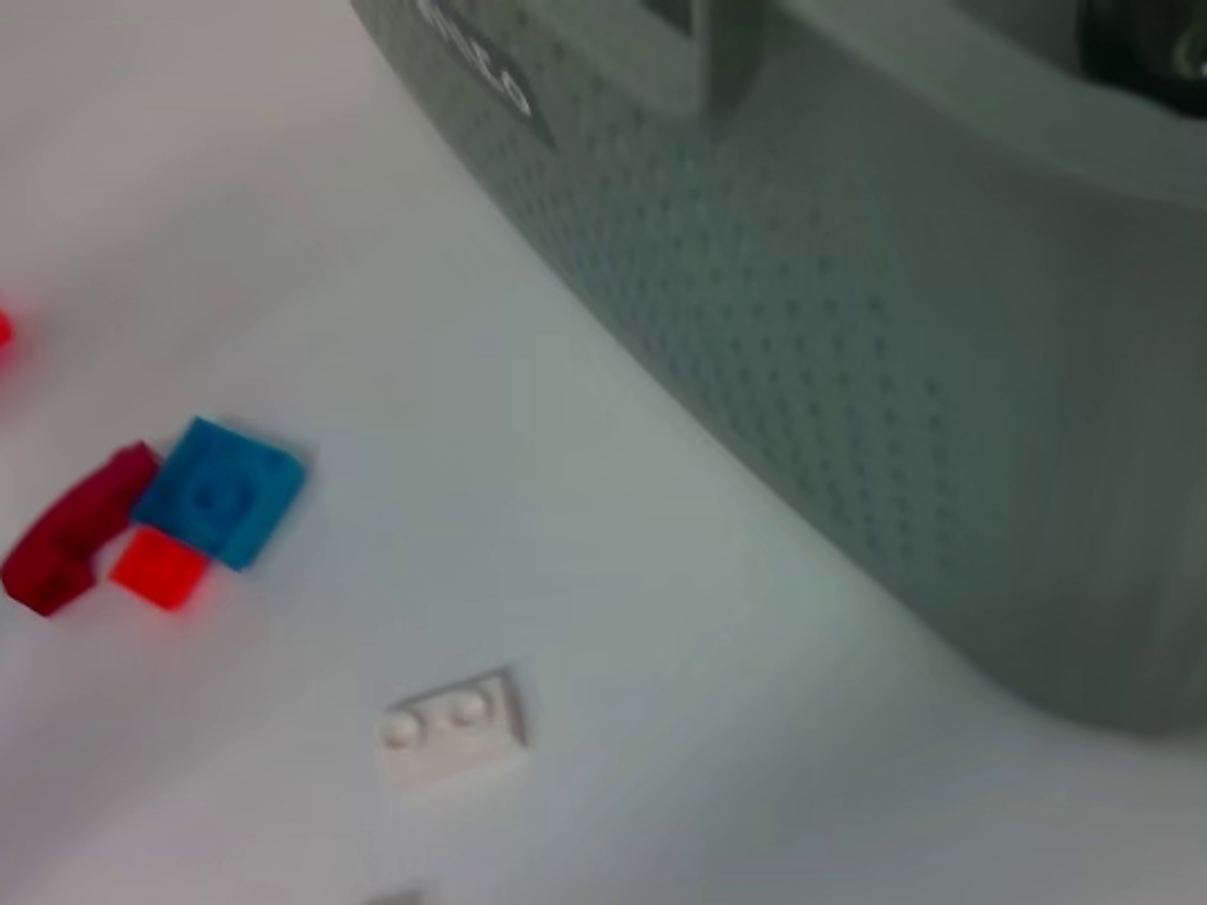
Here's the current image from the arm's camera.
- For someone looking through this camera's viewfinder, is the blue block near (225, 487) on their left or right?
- left
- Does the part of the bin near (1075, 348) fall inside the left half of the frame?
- no
